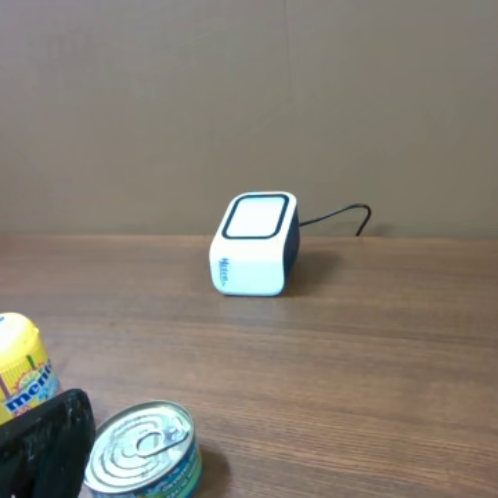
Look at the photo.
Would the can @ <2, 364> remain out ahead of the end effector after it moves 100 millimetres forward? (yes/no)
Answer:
yes
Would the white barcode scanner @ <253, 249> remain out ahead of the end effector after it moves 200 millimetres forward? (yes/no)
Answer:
yes
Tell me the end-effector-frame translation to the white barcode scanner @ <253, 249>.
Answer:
left by 65 millimetres / down by 140 millimetres / forward by 386 millimetres
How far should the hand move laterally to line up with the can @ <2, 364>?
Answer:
left by 222 millimetres
